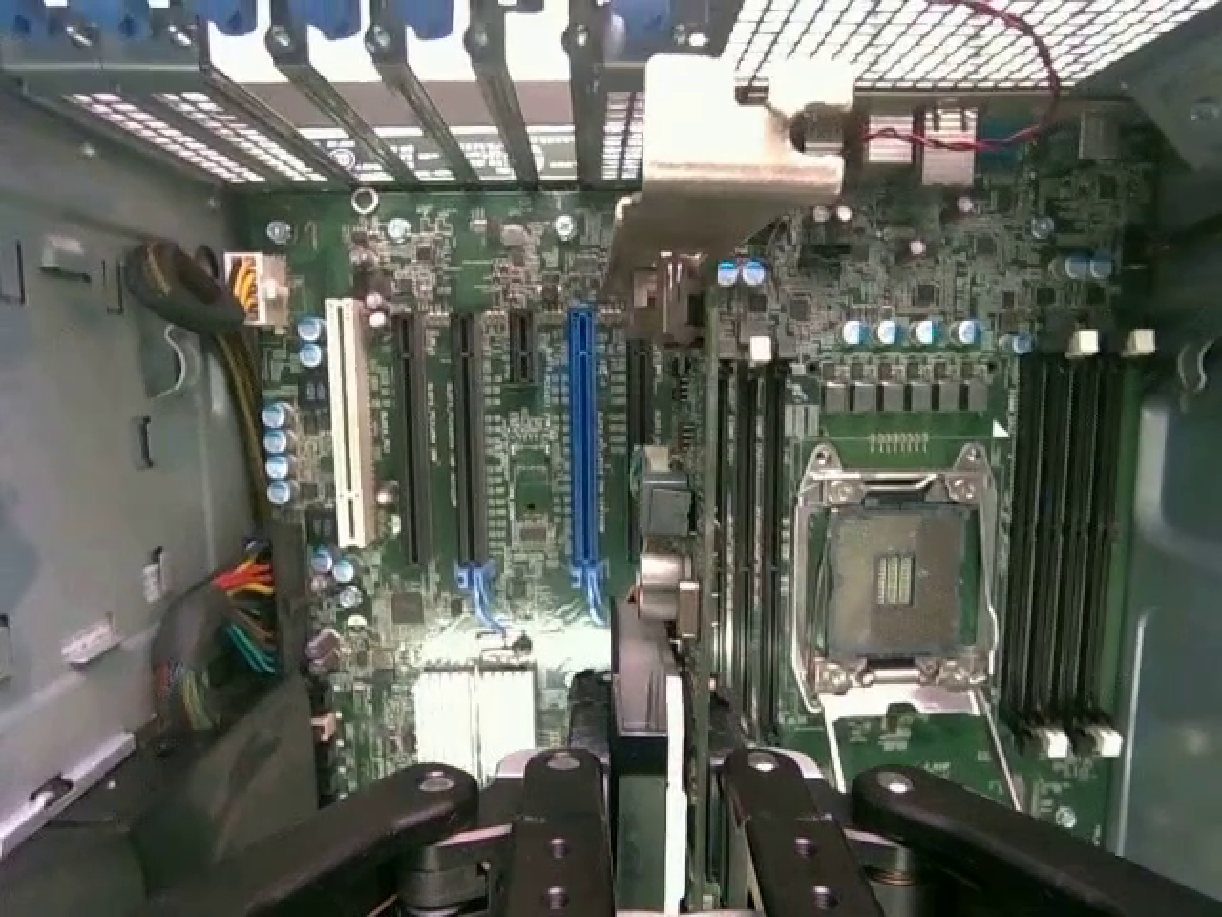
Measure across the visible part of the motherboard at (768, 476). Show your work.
True size ≈ 31.1 cm
Endpoints: (267, 464), (1122, 486)
Size in pixels = sqrt((1122 - 267)^2 + (486 - 464)^2) = 855 px
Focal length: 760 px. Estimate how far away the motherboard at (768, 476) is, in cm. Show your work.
Depth = focal length * true size / size in pixels = 760 * 31.1 / 855 = 27.6 cm
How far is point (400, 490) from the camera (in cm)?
26.8
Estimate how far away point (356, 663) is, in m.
0.279
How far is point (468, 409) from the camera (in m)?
0.263
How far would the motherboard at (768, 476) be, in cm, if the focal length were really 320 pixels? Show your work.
Depth = focal length * true size / size in pixels = 320 * 31.1 / 855 = 11.6 cm
